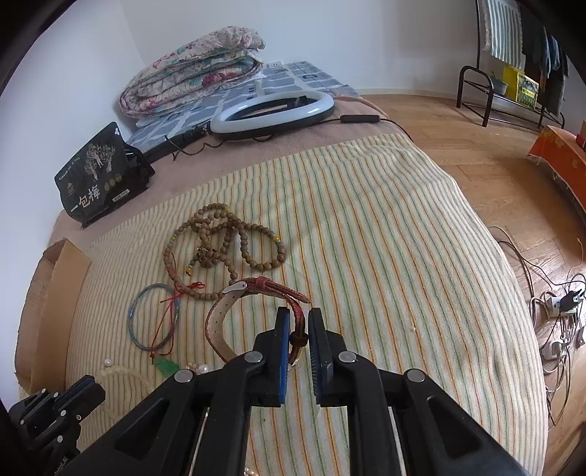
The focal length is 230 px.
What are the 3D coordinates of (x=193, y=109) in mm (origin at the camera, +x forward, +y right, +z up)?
(681, -396, 565)

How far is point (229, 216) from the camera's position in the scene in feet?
0.71

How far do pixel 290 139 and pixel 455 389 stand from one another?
1.220ft

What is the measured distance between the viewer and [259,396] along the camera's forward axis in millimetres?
64

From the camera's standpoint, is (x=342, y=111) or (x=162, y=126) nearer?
(x=342, y=111)

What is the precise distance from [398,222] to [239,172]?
21.1cm

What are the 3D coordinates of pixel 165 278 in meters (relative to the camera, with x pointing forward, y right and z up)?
(0.209, -0.136, -0.025)

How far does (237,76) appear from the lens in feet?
2.53

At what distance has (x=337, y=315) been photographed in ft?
0.53

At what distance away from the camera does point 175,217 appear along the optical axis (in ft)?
0.86

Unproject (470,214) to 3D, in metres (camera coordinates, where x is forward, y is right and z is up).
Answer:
(0.193, 0.198, 0.045)

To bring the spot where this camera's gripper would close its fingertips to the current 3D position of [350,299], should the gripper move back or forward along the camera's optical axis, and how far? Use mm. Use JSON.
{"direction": "forward", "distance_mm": 36}

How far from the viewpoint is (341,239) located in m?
0.20

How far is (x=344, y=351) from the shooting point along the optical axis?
81 millimetres

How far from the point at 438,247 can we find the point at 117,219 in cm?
47.7

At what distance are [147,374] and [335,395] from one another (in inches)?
7.27

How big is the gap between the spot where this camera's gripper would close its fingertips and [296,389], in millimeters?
57

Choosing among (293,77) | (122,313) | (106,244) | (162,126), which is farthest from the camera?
(293,77)

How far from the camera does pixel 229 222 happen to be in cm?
22.2

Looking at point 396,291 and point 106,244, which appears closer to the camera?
point 396,291

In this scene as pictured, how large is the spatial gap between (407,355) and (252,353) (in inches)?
4.47

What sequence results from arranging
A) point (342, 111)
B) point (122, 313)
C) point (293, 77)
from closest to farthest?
point (122, 313) < point (342, 111) < point (293, 77)

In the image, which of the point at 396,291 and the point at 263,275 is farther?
the point at 263,275

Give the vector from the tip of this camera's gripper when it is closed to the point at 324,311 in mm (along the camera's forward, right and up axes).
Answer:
(34, 21, -6)

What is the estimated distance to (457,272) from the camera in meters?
0.16

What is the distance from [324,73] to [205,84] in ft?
1.76

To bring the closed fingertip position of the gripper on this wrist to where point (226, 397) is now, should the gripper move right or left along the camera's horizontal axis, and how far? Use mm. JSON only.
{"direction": "left", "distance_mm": 22}
